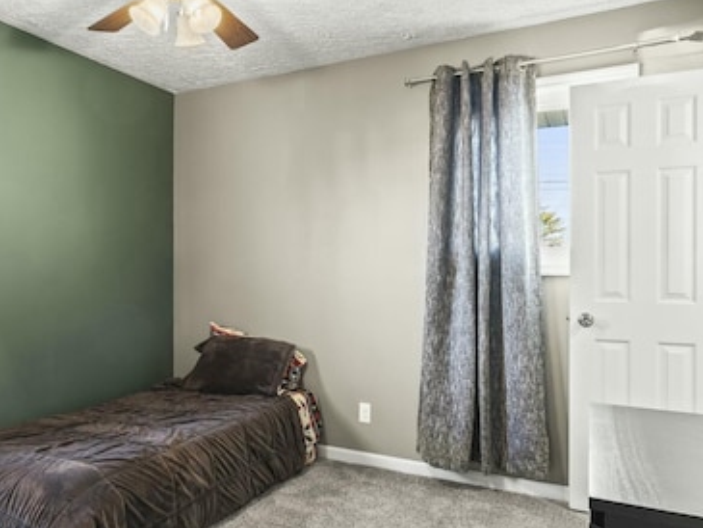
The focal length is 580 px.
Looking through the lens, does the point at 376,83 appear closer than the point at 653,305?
No

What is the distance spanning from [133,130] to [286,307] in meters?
1.55

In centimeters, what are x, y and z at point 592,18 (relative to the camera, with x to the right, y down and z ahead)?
(120, -124, 313)

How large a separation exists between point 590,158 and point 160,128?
9.00 ft

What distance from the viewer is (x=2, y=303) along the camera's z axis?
9.31 feet

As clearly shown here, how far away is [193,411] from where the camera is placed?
2.98 meters

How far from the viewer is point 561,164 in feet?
10.6

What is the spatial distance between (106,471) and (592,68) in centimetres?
295

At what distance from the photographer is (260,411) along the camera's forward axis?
10.1 feet

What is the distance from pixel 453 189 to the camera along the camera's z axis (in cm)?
324

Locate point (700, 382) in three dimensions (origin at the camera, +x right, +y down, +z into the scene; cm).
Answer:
(148, 51, 264)

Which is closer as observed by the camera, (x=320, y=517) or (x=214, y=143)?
(x=320, y=517)

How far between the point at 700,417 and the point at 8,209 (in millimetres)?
3080

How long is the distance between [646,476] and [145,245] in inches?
133

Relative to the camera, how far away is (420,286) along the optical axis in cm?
342

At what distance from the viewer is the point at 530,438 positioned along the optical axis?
3.03 meters

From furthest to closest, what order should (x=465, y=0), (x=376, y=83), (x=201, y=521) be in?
(x=376, y=83) > (x=465, y=0) > (x=201, y=521)

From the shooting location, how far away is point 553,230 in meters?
3.24

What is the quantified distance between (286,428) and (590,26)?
8.68 ft

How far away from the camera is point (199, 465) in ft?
8.10

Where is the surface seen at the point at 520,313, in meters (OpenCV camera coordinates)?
(0.84, 0.25, 3.04)

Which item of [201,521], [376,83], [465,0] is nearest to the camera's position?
[201,521]

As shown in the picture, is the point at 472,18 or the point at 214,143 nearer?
the point at 472,18
